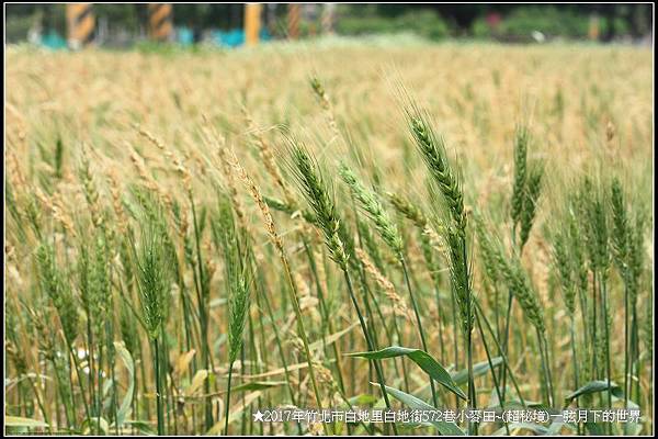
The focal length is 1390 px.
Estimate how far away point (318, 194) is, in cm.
116.5
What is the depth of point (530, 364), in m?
1.683
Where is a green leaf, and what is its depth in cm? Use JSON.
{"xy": [419, 361], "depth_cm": 117.9}
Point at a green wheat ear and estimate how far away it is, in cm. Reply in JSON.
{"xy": [234, 274], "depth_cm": 125.5}
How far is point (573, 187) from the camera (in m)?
1.463
